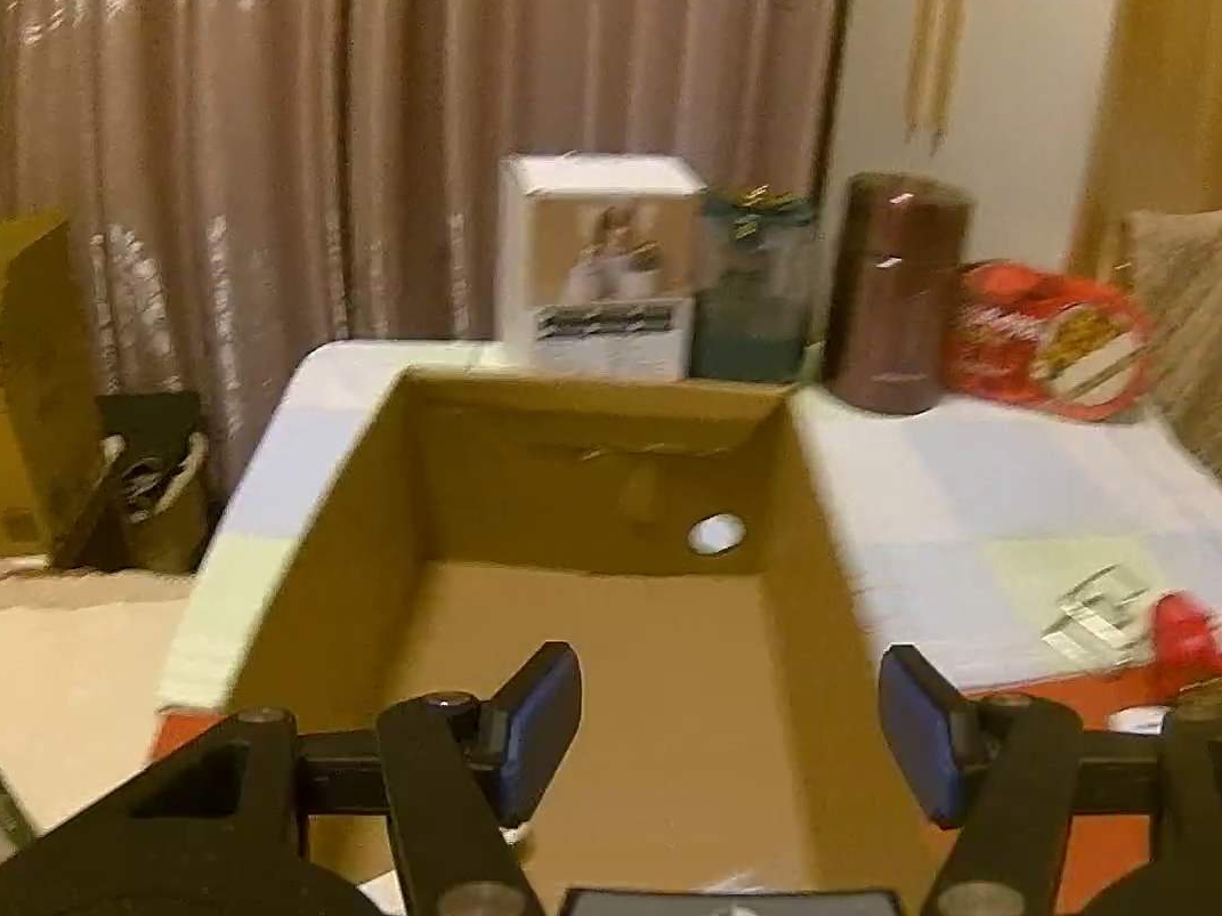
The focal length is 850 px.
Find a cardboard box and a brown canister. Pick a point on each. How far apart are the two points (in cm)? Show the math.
Cardboard box: at (593, 273), depth ≈ 61.7 cm
Brown canister: at (904, 226), depth ≈ 66.3 cm
Offset across the image ≈ 24.7 cm
Depth offset = 66.3 - 61.7 = 4.6 cm
Distance = sqrt(offset across the image^2 + depth offset^2) = sqrt(24.7^2 + 4.6^2) = 25.1 cm
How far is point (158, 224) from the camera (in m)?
1.327
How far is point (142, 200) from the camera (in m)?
1.285
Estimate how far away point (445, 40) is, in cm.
128.6
